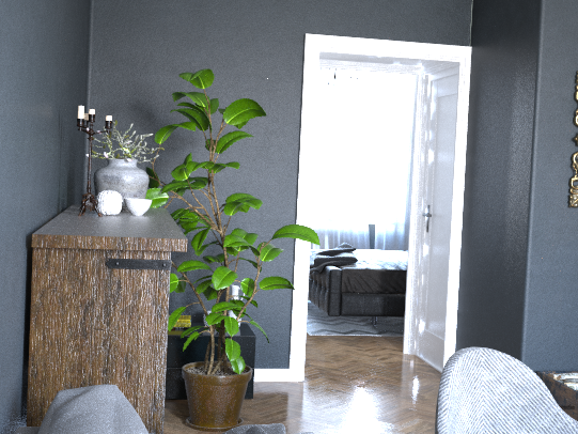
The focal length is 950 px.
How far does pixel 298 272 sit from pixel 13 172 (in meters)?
3.86

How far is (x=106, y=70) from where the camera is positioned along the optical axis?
5.98 metres

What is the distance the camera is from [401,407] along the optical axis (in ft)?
18.6

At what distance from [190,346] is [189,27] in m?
2.02

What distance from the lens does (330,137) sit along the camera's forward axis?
10.8 metres

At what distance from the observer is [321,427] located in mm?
5177

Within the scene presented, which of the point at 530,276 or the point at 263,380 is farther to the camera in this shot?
the point at 263,380

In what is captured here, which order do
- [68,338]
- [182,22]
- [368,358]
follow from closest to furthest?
[68,338]
[182,22]
[368,358]

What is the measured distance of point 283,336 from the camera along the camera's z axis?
6.26 meters

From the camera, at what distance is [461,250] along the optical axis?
638cm

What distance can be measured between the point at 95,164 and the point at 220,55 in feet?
3.45

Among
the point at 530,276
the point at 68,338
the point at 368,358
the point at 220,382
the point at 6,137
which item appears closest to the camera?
the point at 6,137

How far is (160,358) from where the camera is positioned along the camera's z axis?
9.60 feet

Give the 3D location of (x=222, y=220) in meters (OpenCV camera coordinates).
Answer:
(-0.43, 0.02, 6.15)

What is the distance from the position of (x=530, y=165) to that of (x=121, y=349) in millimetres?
3116

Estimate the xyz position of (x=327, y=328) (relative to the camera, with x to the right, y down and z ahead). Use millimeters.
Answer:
(342, 986, 8373)

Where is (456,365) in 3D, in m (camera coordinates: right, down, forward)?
(0.56, 0.49, 3.15)

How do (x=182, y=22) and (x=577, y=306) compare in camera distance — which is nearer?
(x=577, y=306)

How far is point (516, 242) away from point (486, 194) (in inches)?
22.8

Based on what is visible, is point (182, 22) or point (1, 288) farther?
point (182, 22)

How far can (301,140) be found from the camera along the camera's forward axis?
20.2ft

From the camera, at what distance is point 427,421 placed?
537 centimetres

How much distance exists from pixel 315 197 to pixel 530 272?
567 cm
